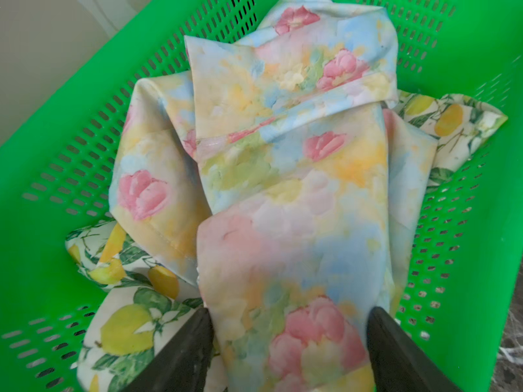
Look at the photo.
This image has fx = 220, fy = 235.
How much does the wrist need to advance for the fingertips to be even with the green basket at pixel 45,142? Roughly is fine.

Roughly 3 inches.

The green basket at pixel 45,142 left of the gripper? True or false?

True.

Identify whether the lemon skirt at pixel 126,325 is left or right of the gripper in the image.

Left.

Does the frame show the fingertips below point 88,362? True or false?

False.

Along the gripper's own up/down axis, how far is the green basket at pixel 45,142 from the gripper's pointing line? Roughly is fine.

Up by 2 inches.

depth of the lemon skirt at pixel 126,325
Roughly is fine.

Roughly 4 inches.

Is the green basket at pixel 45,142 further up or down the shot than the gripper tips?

Up.

